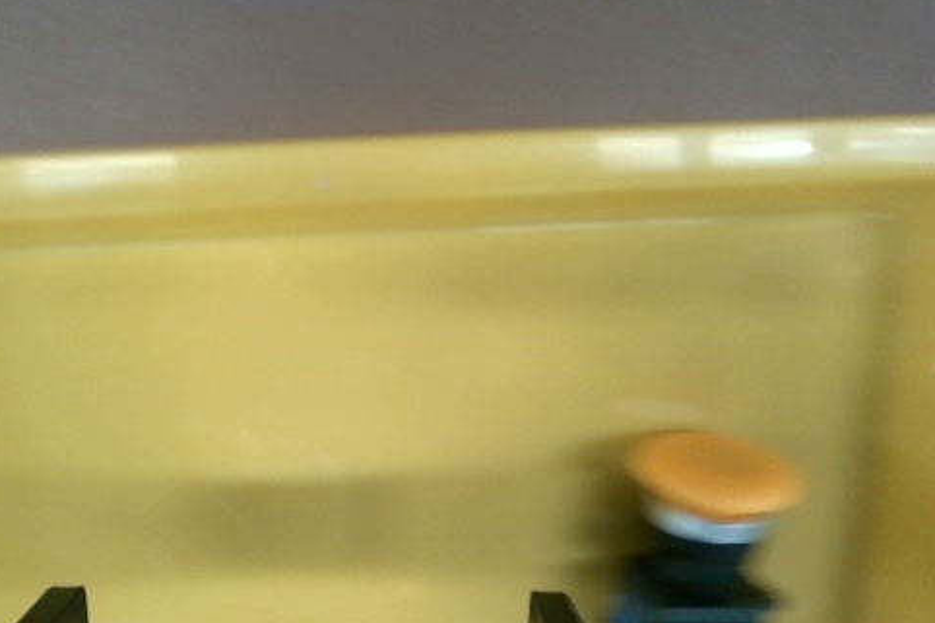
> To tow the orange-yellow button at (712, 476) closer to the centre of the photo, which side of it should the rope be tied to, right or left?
Left.
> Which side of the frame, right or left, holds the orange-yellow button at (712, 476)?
Right.
